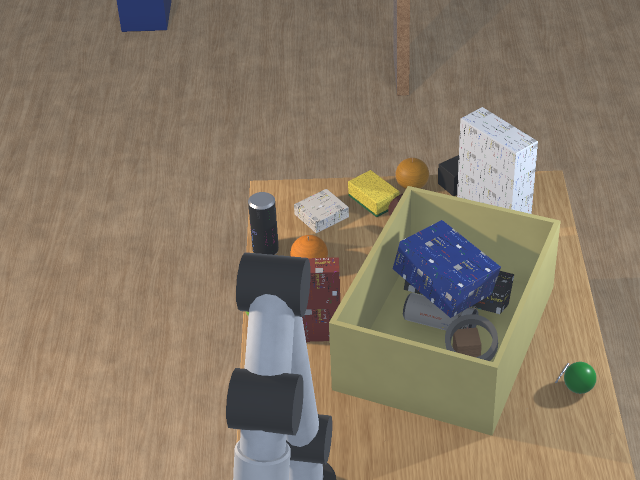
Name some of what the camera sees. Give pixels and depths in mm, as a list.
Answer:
- box [496,162]: 2609 mm

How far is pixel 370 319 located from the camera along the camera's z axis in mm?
2470

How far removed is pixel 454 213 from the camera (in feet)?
8.277

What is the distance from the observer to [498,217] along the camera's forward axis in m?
2.486

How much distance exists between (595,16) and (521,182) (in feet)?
7.211

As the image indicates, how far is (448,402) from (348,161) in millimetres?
1859

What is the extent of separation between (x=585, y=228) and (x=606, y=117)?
0.554 m

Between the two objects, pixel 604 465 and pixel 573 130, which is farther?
pixel 573 130

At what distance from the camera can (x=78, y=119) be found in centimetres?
427.0

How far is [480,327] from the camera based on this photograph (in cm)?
247.7

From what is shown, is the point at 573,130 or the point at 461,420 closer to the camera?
the point at 461,420

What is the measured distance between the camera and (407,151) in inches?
160.56

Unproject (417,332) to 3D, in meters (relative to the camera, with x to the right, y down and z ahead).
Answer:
(0.183, 0.173, 2.474)

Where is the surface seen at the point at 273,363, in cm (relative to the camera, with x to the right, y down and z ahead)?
(-5.9, 15.8, 168.4)

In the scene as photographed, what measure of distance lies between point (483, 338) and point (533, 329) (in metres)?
0.094

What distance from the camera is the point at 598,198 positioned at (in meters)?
3.874

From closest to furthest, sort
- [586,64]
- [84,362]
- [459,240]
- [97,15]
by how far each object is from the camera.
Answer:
[459,240], [84,362], [586,64], [97,15]

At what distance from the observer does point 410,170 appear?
275.3 centimetres
